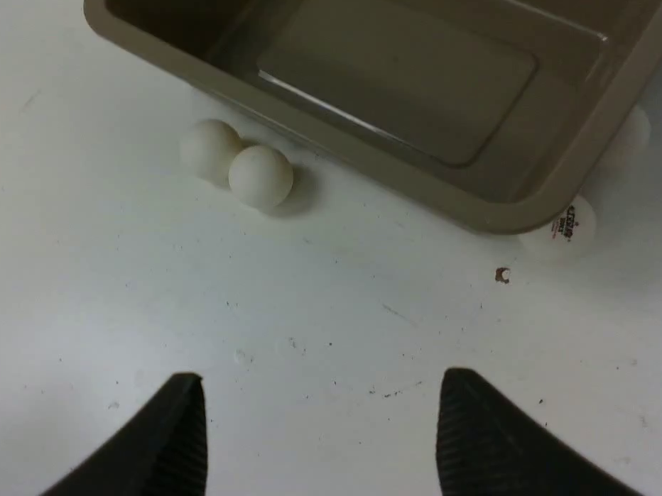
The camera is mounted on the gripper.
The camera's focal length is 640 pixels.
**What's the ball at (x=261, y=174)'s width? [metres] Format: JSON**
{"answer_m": 0.039}

